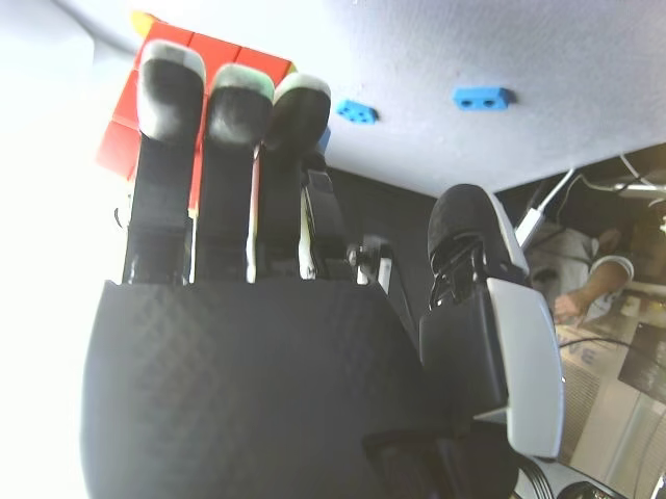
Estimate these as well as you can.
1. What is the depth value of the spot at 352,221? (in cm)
93.4 centimetres
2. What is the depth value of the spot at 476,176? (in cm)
61.1 centimetres
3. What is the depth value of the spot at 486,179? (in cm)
61.0 centimetres
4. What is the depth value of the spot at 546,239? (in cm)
192.0 centimetres
